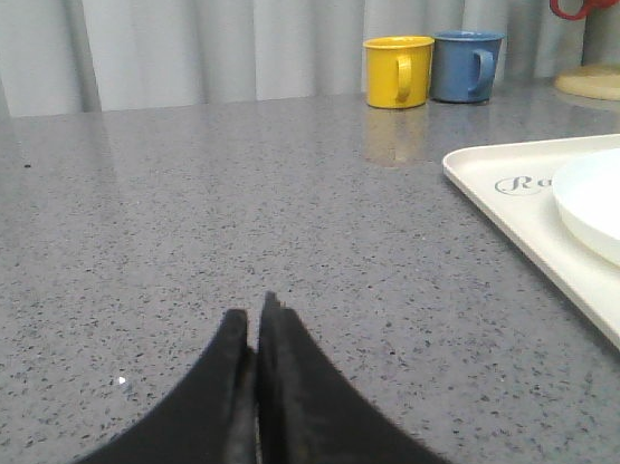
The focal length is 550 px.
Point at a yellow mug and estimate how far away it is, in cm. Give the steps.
Location: (398, 58)
Edges: (368, 71), (429, 71)
Size in pixels = 429 - 368 = 61 px
Actual size: about 6.5 cm
Depth = focal length * actual size / size in pixels = 550 * 6.5 / 61 = 58.6 cm
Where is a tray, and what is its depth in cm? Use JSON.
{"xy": [506, 177], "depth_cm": 39.7}
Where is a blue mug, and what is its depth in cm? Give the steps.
Location: (465, 60)
Edges: (433, 64), (495, 68)
Size in pixels = sqrt((495 - 433)^2 + (68 - 64)^2) = 62 px
Actual size: about 6.6 cm
Depth = focal length * actual size / size in pixels = 550 * 6.6 / 62 = 58.5 cm
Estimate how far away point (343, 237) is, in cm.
33.3
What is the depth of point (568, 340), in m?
0.234
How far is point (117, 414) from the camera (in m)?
0.212
